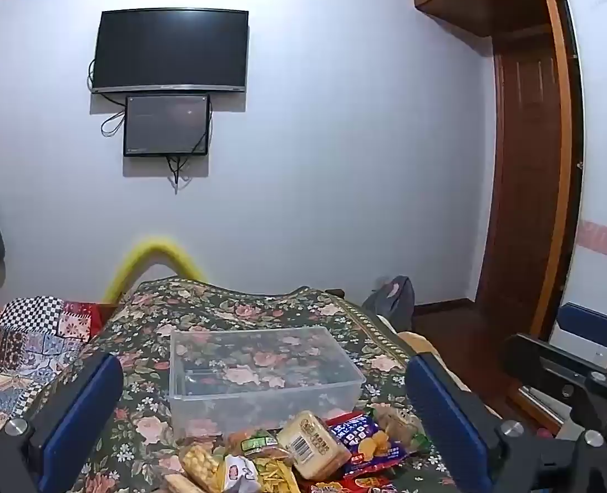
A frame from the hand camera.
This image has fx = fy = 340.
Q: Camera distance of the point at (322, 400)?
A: about 41.4 cm
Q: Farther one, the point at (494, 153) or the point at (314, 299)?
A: the point at (494, 153)
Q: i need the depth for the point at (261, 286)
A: about 180.7 cm
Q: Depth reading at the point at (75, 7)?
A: about 110.9 cm
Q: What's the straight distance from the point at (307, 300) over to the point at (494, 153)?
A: about 195.9 cm
